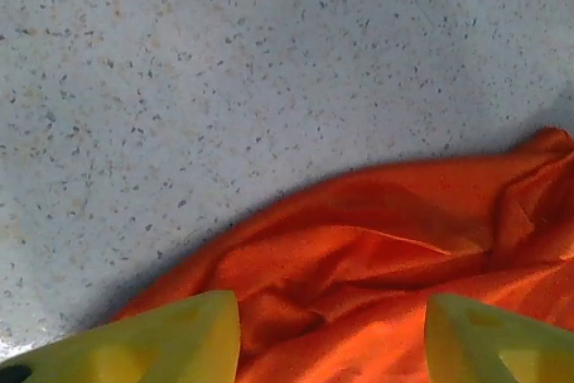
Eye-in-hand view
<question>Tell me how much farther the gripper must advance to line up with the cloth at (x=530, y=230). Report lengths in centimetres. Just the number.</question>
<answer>21.7</answer>
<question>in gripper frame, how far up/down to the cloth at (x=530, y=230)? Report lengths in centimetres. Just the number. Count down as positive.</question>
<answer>14.5</answer>
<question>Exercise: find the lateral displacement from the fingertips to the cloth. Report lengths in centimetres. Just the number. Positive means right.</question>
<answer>14.2</answer>
